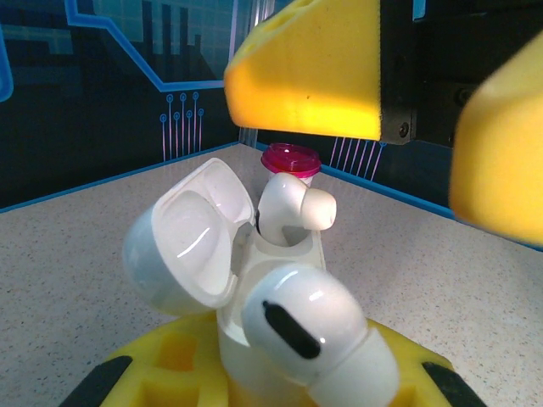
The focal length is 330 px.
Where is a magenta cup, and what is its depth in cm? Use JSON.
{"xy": [291, 158], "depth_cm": 49.8}
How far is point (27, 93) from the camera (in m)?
0.474
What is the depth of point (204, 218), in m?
0.072
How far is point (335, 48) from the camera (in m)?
0.098
